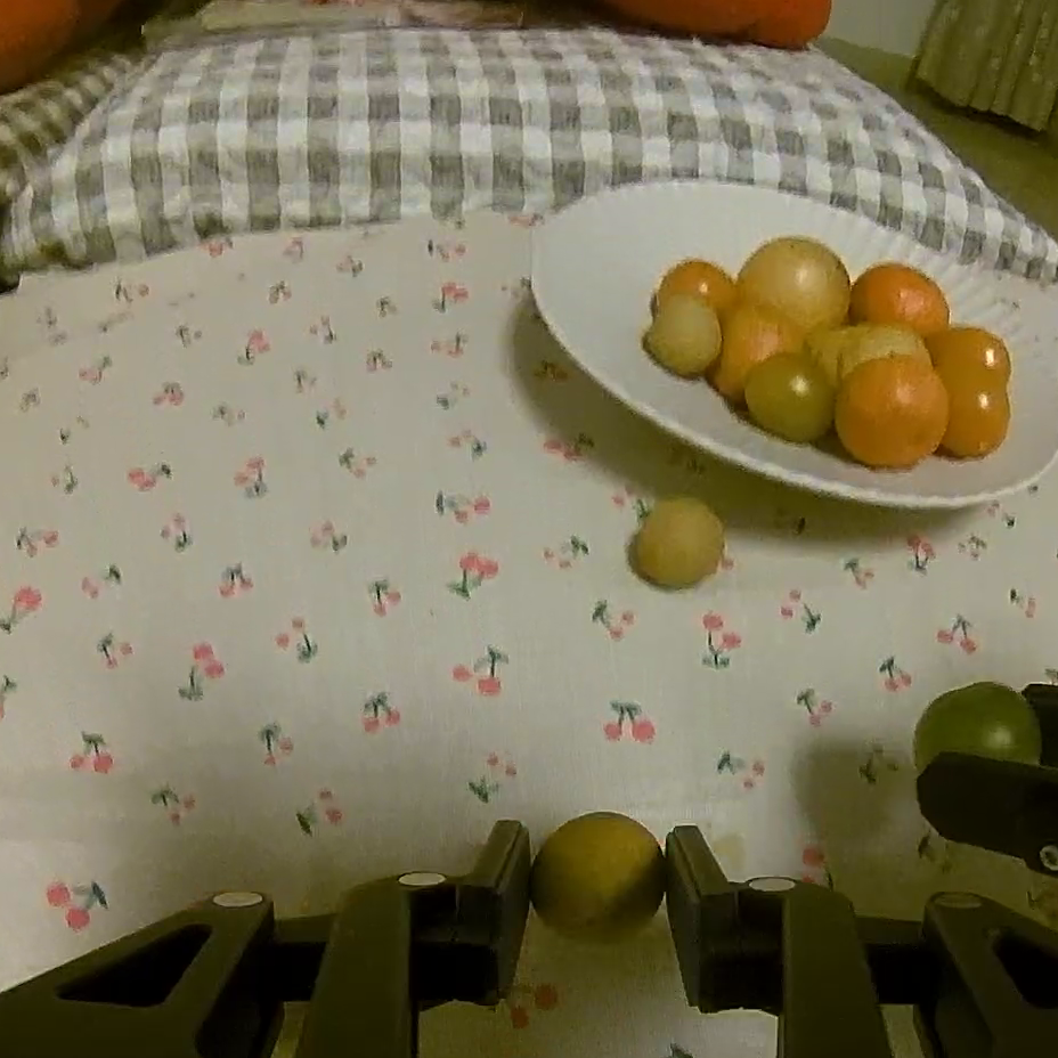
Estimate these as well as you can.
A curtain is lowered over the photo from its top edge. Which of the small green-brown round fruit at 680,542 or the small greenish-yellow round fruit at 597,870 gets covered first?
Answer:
The small green-brown round fruit
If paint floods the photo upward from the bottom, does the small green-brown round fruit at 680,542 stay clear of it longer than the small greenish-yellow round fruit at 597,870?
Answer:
Yes
